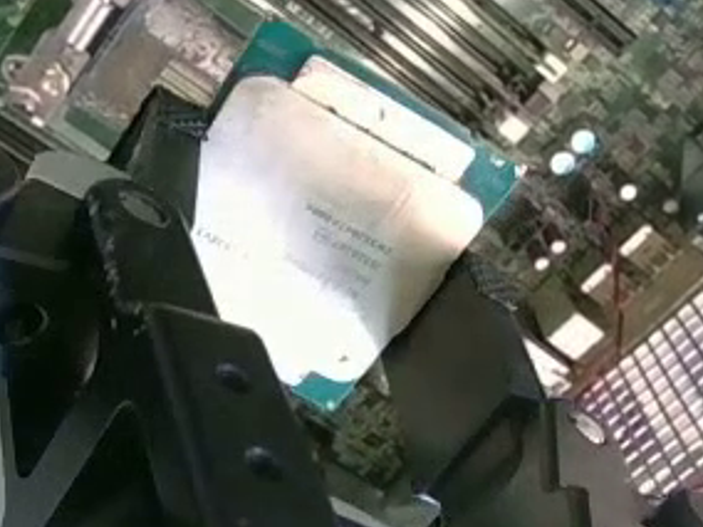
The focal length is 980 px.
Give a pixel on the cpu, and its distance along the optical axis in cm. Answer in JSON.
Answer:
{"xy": [323, 251], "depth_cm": 14.9}

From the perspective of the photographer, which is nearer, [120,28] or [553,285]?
[120,28]

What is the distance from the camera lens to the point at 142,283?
0.322 feet

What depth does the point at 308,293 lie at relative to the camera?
0.500 ft

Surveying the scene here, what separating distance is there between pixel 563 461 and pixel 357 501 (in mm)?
285

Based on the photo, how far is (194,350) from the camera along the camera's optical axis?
0.291 feet

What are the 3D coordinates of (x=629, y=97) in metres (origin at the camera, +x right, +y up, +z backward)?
(0.090, 0.054, -0.331)

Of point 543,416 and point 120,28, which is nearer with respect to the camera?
point 543,416

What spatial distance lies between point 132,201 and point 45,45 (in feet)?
0.677

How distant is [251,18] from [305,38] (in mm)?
177

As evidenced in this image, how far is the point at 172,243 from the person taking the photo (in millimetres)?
109

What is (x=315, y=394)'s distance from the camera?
0.163m

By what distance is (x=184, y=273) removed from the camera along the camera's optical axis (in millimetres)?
104

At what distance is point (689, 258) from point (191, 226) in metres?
0.239

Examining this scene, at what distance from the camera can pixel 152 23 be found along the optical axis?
11.82 inches

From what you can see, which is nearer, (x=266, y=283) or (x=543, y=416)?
(x=543, y=416)

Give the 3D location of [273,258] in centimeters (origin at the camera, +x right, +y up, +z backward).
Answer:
(-1.2, 0.1, -14.9)

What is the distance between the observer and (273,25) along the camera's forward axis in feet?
0.443
